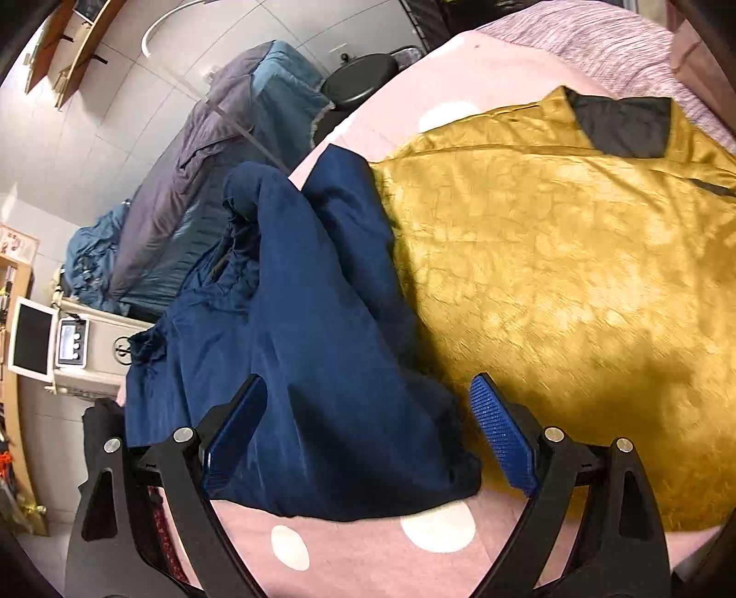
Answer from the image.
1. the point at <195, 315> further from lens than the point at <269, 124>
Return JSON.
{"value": false}
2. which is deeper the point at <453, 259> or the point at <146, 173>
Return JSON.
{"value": "point at <146, 173>"}
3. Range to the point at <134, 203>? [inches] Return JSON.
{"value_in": 49.4}
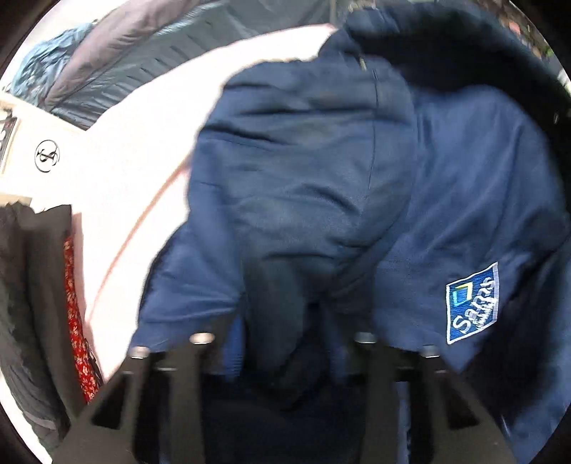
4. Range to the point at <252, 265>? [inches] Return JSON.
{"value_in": 4.8}
